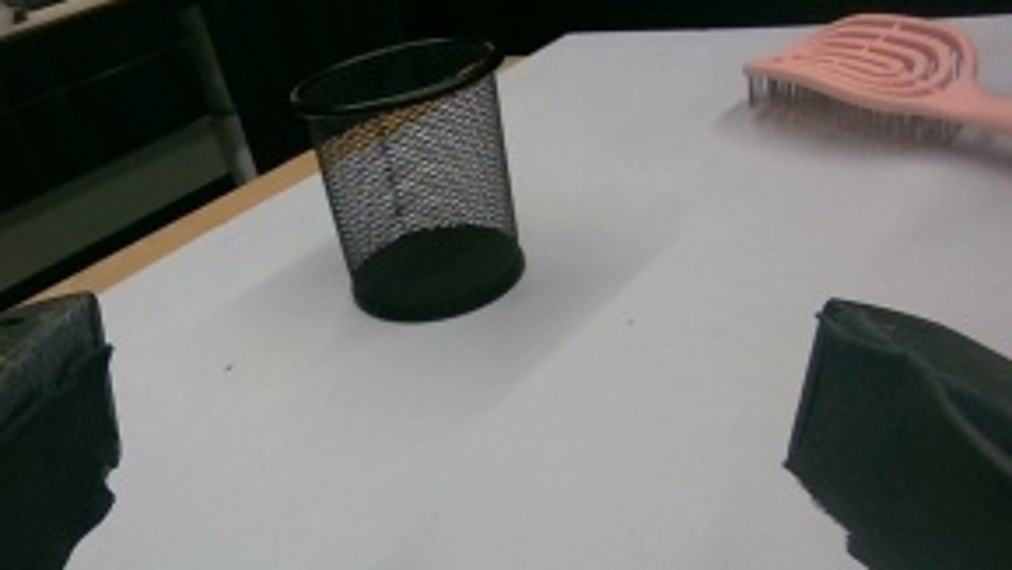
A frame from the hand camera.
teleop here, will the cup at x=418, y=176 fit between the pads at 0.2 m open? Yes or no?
Yes
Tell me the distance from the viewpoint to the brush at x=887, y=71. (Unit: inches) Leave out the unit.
15.2
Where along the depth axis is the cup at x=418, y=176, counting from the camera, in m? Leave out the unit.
0.300
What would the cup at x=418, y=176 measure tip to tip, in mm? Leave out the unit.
127
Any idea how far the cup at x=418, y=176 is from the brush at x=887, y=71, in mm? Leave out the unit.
268
